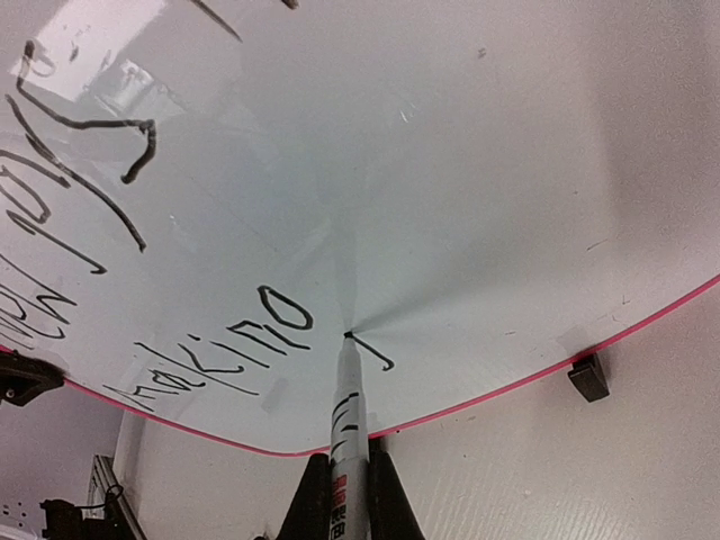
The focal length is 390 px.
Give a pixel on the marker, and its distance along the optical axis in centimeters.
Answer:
(347, 428), 9.9 centimeters

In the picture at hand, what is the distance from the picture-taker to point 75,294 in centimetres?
12.6

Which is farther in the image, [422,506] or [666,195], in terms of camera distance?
[422,506]

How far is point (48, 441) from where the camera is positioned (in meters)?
0.530

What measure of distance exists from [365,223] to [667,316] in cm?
18.4

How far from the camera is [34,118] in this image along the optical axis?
71 mm

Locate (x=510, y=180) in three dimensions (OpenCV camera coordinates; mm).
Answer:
(42, -24, 95)

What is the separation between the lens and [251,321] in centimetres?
14.0

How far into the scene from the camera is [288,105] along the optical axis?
0.255ft

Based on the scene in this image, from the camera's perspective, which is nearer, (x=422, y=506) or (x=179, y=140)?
(x=179, y=140)

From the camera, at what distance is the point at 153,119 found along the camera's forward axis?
77mm

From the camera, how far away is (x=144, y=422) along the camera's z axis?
0.545 m

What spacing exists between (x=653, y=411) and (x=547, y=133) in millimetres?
171

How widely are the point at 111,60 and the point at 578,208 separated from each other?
12.9cm

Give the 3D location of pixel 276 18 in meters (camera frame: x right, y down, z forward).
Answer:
(-0.014, -0.049, 0.063)

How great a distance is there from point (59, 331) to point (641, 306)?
0.277 m

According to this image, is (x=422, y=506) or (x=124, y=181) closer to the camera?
(x=124, y=181)

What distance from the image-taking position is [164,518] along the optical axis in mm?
421
